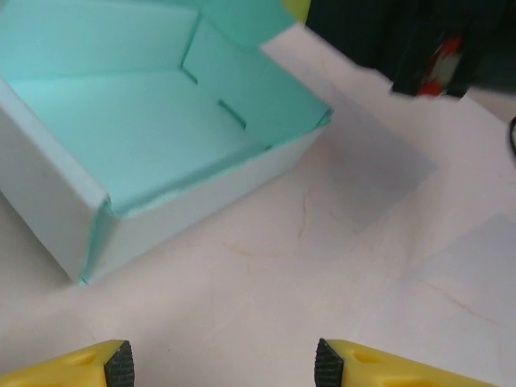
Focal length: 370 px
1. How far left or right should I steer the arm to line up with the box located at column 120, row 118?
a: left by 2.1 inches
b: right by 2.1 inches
a
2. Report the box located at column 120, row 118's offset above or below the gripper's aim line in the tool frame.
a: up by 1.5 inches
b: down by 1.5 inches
a
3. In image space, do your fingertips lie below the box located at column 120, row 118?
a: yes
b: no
a
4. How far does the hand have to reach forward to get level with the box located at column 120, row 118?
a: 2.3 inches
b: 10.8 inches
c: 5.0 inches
c
